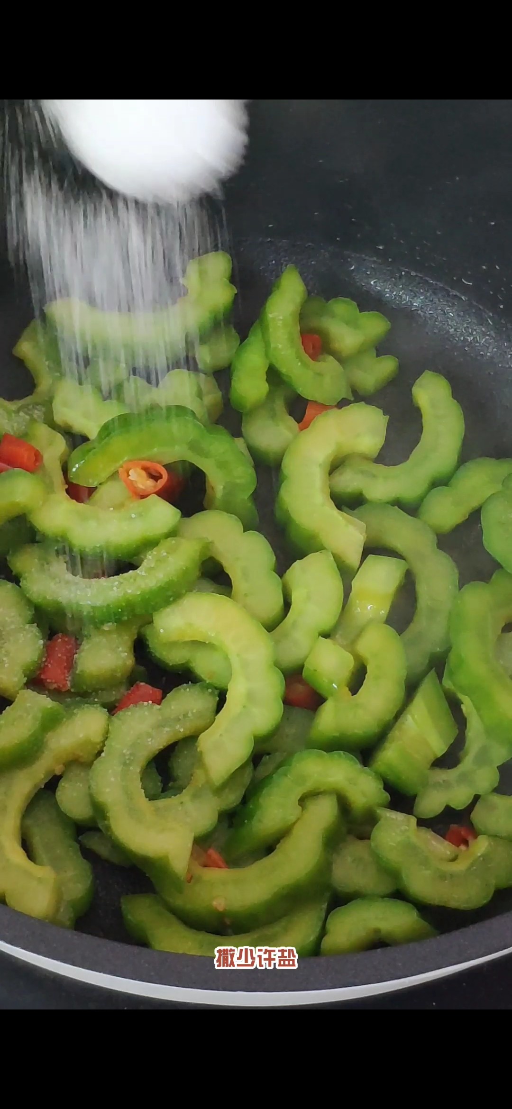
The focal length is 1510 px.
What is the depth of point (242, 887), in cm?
32.0
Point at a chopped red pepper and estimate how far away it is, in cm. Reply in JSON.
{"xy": [151, 480], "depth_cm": 37.1}
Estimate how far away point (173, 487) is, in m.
0.379
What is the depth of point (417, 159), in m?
0.409
